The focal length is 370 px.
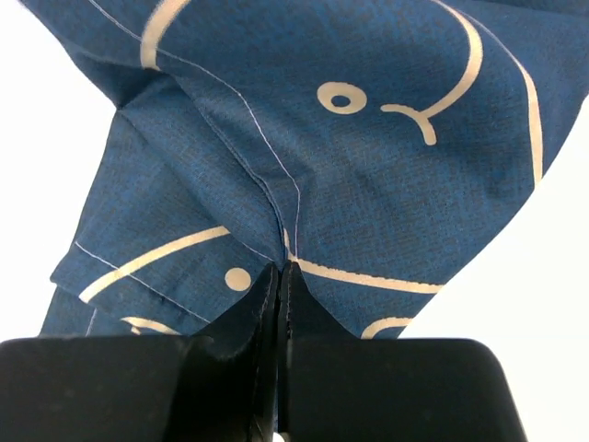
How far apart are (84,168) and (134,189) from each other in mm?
35

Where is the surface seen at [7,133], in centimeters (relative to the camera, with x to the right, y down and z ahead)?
(-13.1, -4.1, 16.3)

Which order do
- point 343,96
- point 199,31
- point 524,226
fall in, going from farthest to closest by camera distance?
point 524,226, point 343,96, point 199,31

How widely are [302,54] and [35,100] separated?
126 millimetres

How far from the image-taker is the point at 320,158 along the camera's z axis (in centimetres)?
14.6

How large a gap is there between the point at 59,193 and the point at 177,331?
84 mm

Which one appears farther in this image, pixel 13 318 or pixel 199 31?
pixel 13 318

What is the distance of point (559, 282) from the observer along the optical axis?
191mm

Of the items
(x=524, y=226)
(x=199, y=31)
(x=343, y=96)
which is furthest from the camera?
(x=524, y=226)

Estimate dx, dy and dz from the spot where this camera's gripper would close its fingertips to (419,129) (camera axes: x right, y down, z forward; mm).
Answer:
(56, -58, 1)

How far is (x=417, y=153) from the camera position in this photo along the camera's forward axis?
5.82 inches

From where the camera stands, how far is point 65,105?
166 mm

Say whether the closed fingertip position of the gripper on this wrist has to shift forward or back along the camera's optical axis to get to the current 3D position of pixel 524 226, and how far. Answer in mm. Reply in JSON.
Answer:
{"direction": "forward", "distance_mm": 41}

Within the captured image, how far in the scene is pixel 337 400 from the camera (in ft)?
0.100

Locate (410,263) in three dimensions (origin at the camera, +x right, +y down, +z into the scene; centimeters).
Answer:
(4.6, 1.6, 14.5)

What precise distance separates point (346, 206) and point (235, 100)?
61 mm

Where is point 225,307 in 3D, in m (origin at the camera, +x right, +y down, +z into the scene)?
(-0.029, 0.034, 0.150)

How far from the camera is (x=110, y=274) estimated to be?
0.146 meters

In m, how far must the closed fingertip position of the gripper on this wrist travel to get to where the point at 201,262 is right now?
0.035

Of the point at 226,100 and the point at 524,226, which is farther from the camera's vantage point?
the point at 524,226

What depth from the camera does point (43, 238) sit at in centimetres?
16.2

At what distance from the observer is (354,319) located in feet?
0.468

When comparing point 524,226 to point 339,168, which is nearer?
point 339,168

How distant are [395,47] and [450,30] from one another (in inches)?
0.85

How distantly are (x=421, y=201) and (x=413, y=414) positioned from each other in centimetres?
12.5

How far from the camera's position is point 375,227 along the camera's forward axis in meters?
0.144

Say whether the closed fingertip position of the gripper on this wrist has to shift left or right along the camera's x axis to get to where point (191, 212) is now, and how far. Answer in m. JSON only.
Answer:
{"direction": "left", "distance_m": 0.039}
